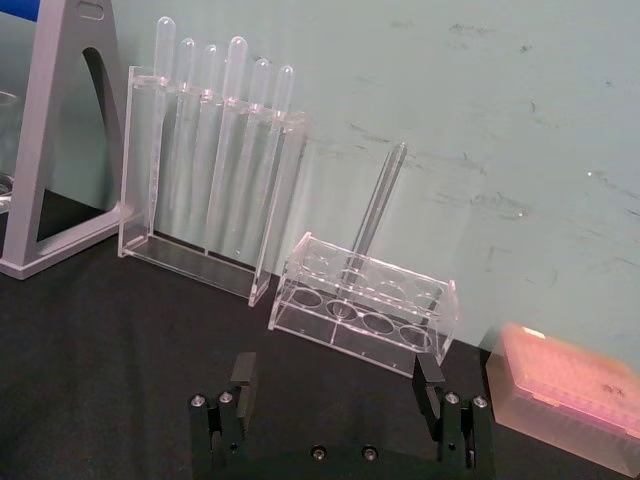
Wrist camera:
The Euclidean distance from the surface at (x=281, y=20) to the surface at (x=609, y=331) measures 0.431 m.
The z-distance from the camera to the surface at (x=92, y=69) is 0.352 m.
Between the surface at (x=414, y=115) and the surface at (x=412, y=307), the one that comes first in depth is the surface at (x=414, y=115).
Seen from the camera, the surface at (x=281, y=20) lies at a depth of 0.354 m.
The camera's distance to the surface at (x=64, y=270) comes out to 0.357 m.
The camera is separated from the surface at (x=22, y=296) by 0.314 m.
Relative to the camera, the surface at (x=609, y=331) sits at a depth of 0.382 m.
